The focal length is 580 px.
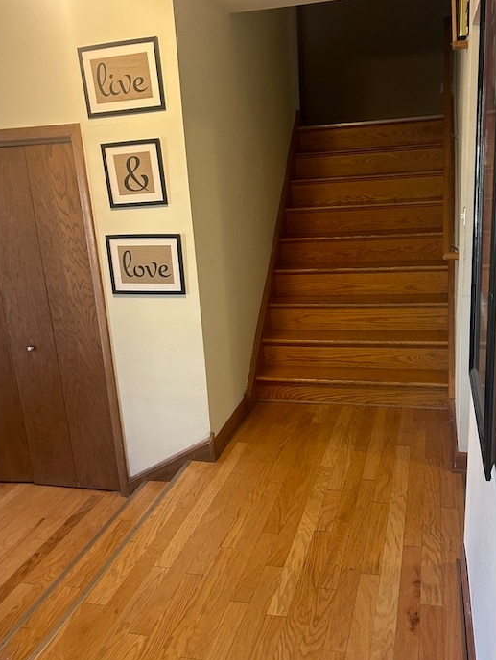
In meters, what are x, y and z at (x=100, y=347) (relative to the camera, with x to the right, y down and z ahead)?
(-0.77, 0.09, 3.05)

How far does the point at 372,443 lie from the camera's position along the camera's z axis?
116 inches

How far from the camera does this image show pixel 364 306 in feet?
12.1

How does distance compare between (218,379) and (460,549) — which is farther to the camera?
(218,379)

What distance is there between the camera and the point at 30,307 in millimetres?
3108

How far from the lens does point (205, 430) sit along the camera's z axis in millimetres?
2953

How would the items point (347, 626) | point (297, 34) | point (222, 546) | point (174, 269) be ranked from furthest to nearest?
point (297, 34) > point (174, 269) > point (222, 546) > point (347, 626)

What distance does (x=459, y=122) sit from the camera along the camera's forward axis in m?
3.03

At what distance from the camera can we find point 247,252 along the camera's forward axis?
3469 mm

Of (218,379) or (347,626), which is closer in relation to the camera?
(347,626)

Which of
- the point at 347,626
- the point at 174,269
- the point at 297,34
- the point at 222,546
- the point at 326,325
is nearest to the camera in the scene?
the point at 347,626

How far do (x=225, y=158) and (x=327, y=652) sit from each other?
2390 millimetres

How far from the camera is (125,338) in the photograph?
2975mm

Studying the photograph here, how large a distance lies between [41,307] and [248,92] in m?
1.76

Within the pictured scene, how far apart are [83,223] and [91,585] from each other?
167cm

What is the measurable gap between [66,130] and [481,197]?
6.60ft

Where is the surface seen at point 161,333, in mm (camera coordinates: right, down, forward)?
(-431, 20, 2900)

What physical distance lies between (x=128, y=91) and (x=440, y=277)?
2225 mm

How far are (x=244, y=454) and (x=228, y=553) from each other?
2.65 ft

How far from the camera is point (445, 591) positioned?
1883 mm

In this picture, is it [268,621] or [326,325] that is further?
[326,325]

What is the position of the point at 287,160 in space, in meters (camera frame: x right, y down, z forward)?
(0.31, -1.31, 4.49)

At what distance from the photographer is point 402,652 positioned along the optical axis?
166cm
